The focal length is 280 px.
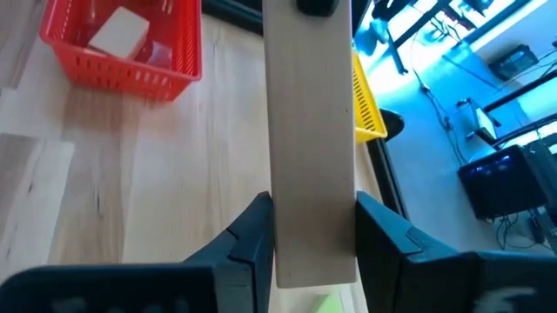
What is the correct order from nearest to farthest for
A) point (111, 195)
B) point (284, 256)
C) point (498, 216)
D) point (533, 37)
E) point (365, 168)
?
point (284, 256) → point (111, 195) → point (365, 168) → point (498, 216) → point (533, 37)

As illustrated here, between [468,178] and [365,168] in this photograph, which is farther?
[468,178]

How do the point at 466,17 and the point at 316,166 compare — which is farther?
the point at 466,17

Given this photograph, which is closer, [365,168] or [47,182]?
[47,182]

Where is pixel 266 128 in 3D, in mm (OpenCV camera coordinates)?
(-20, -35, 340)

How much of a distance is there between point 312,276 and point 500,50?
554.6cm

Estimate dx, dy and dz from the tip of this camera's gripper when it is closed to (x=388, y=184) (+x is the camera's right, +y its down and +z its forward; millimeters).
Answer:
(139, 21, 292)

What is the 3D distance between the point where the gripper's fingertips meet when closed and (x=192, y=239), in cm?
16.6

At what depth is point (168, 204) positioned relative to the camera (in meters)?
0.24

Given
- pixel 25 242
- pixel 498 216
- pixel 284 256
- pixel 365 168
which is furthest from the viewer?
pixel 498 216

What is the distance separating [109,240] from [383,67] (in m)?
2.83

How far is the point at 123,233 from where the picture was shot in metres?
0.21

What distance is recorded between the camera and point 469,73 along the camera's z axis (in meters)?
3.98

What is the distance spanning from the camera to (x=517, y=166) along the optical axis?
88.32 inches

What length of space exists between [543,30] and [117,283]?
18.111 feet

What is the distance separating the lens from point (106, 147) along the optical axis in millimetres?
235

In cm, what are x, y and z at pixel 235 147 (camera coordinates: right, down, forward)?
(-5.2, -1.0, 30.5)

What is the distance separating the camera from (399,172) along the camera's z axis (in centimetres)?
206.4

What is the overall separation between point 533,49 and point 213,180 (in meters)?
5.47

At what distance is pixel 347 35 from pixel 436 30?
4.72 m

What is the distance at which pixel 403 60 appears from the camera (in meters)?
2.95

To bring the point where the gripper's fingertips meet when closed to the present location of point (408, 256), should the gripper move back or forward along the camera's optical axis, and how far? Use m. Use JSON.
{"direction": "back", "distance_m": 0.048}

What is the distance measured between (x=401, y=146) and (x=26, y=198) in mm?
2328

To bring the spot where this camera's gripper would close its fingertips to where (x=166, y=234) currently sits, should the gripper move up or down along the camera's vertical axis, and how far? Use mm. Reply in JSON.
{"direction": "down", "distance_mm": 45}

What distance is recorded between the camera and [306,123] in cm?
9.5

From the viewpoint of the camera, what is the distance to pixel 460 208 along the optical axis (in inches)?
90.79

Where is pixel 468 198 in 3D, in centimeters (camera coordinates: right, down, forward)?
(161.7, 36.5, 244.9)
